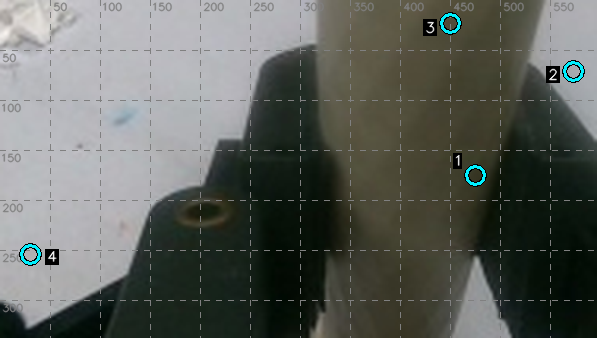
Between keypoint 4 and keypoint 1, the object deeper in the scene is keypoint 4.
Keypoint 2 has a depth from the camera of 13 in.
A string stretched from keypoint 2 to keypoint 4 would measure 10 in.
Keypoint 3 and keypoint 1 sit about 1 in from each other.
